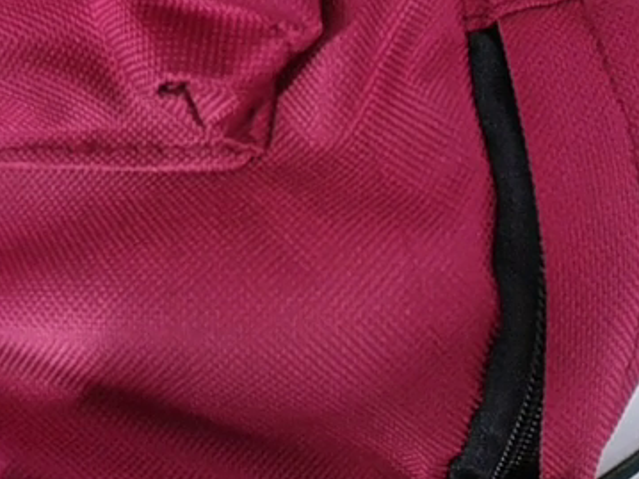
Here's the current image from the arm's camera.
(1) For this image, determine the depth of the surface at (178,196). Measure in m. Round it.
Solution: 0.09m
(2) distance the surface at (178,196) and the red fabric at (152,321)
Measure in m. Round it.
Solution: 0.02m
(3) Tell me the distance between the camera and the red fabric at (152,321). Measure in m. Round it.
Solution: 0.09m
